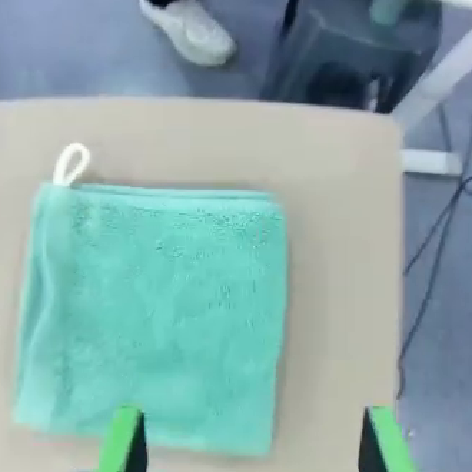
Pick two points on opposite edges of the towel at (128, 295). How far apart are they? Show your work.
True size ≈ 17.4 cm
Edge pixels: (25, 283), (285, 315)
Apparent size = √((285 - 25)² + (315 - 283)²) = 262 px
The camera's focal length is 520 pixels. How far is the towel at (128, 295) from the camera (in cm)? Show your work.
Depth = focal length · true size / apparent size = 520 · 17.4 / 262 = 34.5 cm
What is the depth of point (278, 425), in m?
0.356
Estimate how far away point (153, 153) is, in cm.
35.4
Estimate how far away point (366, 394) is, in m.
0.359
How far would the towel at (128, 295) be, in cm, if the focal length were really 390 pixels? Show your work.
Depth = focal length · true size / apparent size = 390 · 17.4 / 262 = 25.9 cm
